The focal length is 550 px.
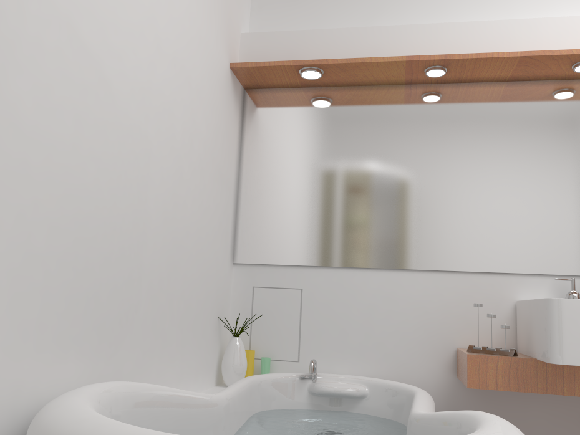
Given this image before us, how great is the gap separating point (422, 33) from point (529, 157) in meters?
0.74

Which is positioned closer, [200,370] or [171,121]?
[171,121]

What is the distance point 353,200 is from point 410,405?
0.96 metres

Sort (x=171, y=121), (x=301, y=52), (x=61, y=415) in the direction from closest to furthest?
(x=61, y=415) → (x=171, y=121) → (x=301, y=52)

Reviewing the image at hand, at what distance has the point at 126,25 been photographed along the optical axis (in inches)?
62.3

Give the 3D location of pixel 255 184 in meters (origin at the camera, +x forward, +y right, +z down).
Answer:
(2.71, -0.17, -0.16)

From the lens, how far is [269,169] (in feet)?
8.89

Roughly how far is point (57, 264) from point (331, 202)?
1.54 m

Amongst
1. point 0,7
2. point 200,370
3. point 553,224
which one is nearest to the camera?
point 0,7

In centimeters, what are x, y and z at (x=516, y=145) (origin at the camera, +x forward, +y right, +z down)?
(251, 102, -33)

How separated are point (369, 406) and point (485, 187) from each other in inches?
42.9

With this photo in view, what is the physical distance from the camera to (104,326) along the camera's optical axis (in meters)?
1.49

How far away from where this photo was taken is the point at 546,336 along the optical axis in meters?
1.90

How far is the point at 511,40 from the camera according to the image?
2461 mm

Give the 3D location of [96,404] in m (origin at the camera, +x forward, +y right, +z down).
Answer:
(1.14, -0.40, 0.39)

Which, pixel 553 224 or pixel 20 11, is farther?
pixel 553 224

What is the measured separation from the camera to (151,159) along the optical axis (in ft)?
5.76

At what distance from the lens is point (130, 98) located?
5.28 feet

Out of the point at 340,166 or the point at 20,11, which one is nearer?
the point at 20,11

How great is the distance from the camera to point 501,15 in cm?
263

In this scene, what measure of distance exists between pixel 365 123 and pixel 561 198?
0.93 meters

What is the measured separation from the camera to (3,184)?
110 centimetres

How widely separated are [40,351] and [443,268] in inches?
69.4
